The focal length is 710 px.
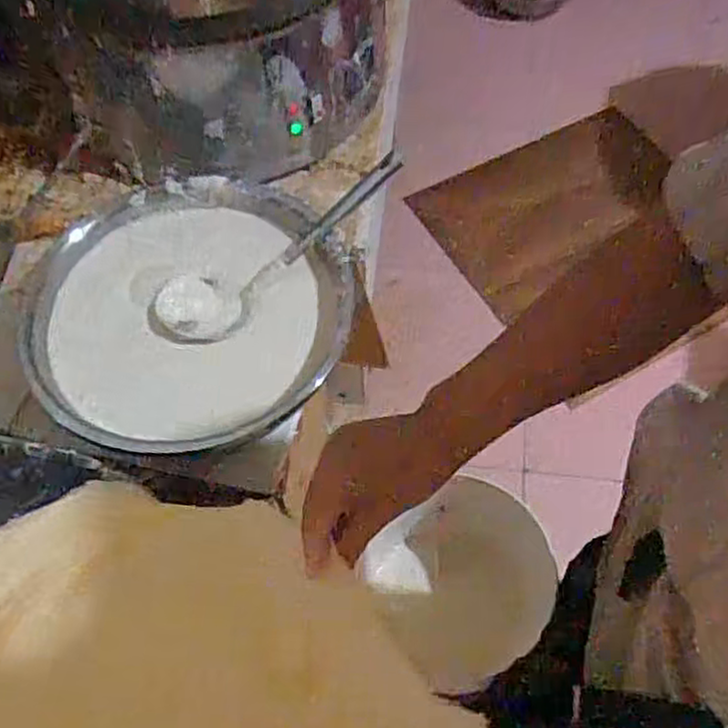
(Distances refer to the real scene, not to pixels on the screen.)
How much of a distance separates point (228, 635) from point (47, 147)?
770 mm

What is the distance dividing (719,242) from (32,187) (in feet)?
3.17

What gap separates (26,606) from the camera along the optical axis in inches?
22.09

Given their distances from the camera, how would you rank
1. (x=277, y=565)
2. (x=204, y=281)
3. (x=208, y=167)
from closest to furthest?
(x=277, y=565), (x=204, y=281), (x=208, y=167)

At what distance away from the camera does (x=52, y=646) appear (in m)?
0.55

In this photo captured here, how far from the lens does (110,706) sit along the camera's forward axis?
1.776 feet

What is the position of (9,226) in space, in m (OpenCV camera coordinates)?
(-0.525, -0.204, 1.096)

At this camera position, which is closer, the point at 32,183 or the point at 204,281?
the point at 204,281

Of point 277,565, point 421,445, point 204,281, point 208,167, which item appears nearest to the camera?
point 421,445

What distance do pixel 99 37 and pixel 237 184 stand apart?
9.04 inches

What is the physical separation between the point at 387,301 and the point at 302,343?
1.737 feet

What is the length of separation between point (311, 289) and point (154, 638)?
0.46 meters

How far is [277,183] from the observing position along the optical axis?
109.1 centimetres

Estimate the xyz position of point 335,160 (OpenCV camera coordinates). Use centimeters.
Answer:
(-4.3, -31.2, 110.7)

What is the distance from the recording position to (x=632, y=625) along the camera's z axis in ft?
1.73

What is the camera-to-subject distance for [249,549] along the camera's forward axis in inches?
23.68

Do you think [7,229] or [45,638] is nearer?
[45,638]

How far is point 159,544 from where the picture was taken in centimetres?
59.1

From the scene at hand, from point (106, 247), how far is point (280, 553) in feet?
1.63

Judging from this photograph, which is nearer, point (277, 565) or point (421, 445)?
point (421, 445)

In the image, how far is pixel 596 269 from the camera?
0.46m

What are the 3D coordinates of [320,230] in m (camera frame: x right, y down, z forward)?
(-0.053, -0.164, 0.887)

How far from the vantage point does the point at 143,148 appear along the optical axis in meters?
1.04
